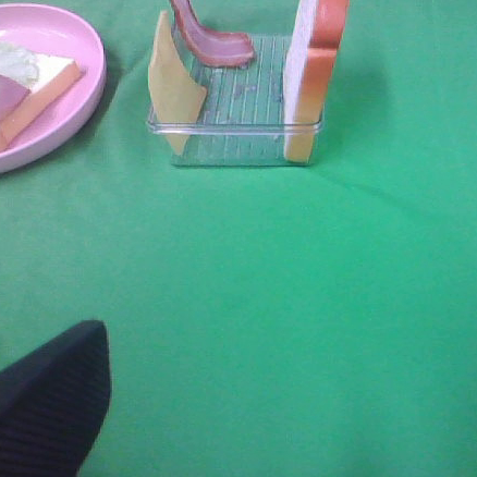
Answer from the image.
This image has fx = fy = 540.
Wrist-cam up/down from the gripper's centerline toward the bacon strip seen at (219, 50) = Up
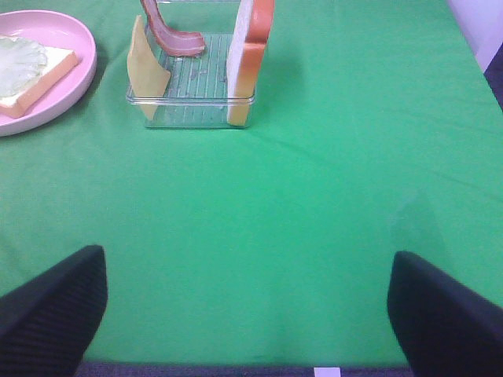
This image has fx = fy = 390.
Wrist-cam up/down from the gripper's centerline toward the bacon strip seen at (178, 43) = Up
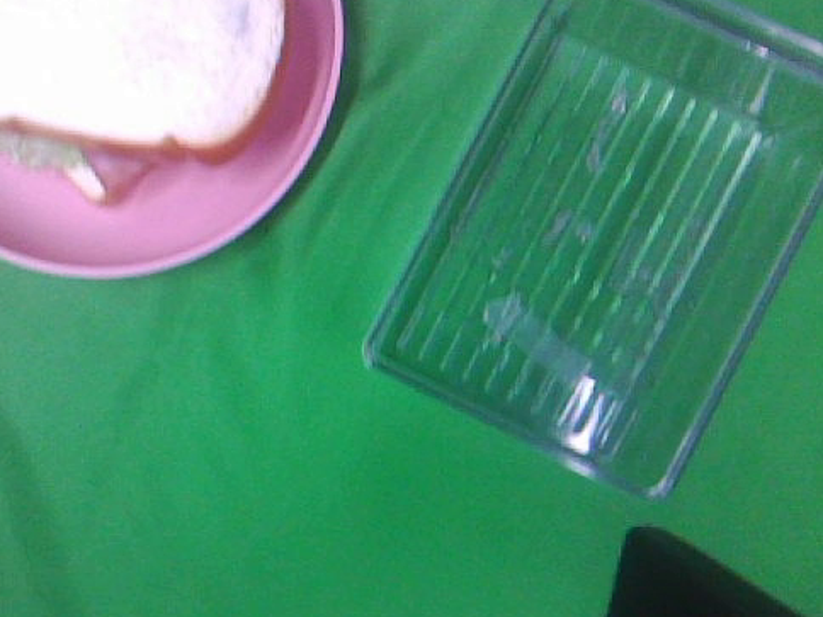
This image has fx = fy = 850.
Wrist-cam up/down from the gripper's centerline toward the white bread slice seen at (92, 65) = Up
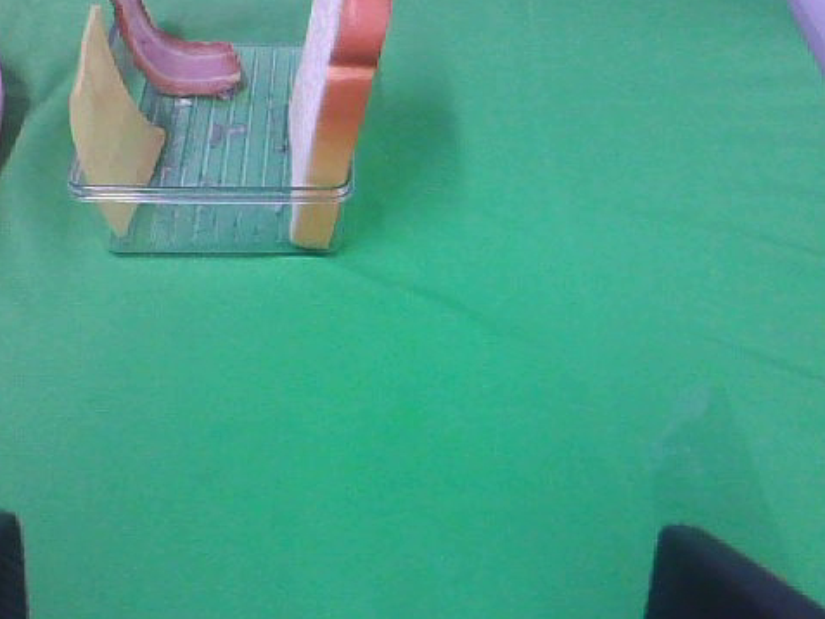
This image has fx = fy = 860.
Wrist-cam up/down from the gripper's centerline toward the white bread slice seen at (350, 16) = Up
